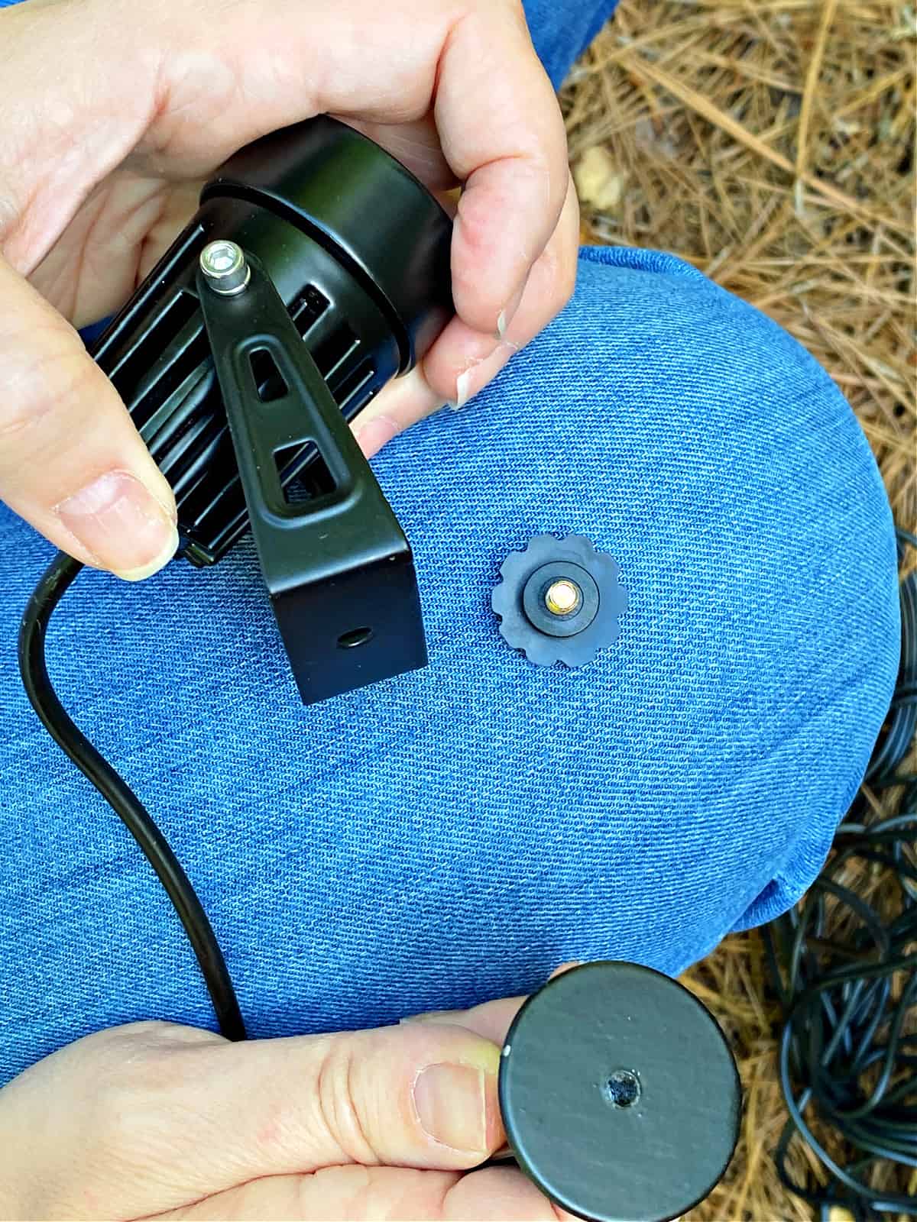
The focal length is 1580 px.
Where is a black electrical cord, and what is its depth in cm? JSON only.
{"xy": [119, 791], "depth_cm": 25.1}
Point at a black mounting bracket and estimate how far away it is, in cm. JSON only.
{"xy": [329, 513], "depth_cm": 21.3}
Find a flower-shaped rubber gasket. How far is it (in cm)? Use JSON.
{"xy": [533, 633], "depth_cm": 25.9}
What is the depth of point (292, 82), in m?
0.259
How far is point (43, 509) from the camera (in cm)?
23.1
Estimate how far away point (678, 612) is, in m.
0.264
